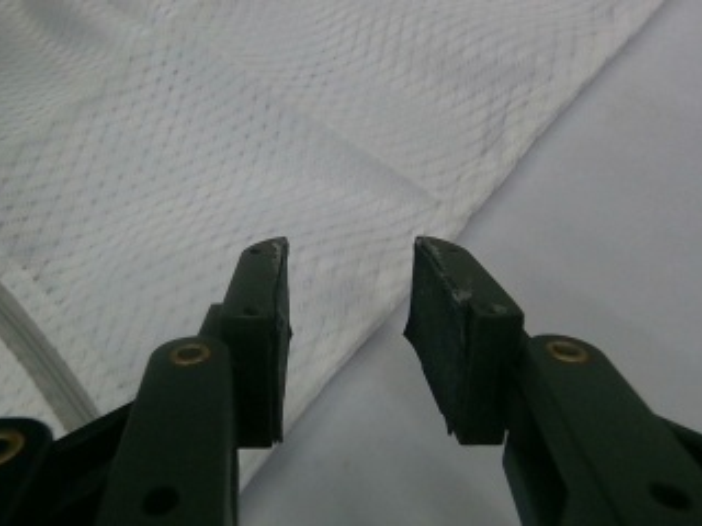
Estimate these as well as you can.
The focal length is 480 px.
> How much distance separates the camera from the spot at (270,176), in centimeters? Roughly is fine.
17
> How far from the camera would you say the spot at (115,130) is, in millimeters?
193
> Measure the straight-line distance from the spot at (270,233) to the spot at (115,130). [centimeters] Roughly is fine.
9
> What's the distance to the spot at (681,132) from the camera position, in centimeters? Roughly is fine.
16
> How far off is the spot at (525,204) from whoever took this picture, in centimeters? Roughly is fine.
16
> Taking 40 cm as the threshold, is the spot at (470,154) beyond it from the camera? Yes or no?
No.
